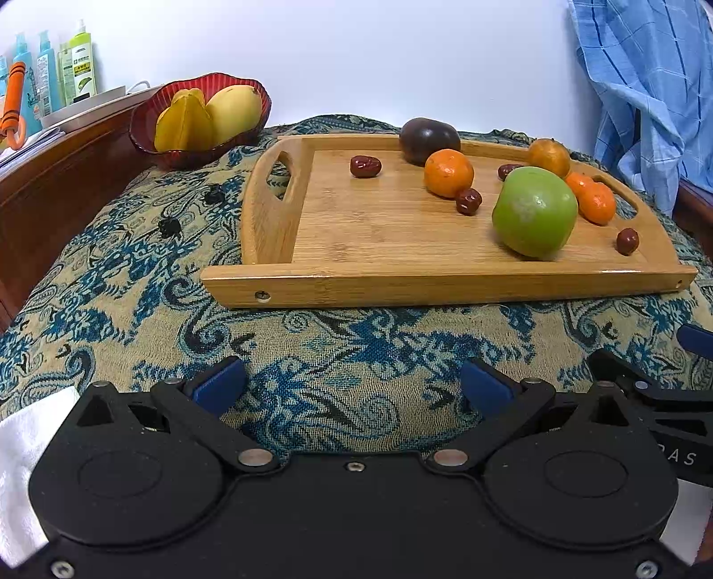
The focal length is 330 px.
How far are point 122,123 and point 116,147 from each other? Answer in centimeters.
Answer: Around 4.0 cm.
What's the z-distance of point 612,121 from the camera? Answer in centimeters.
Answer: Around 53.7 cm.
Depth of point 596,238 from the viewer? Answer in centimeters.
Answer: Around 23.1 cm.
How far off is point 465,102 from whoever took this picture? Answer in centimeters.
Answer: Around 60.2 cm.
